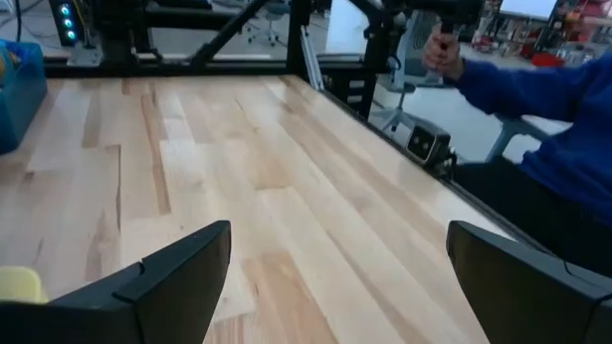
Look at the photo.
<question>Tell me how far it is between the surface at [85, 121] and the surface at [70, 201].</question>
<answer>approximately 19.2 cm</answer>
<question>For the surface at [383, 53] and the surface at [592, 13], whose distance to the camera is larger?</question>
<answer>the surface at [592, 13]</answer>
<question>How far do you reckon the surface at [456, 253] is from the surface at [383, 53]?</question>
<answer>approximately 82.2 cm</answer>
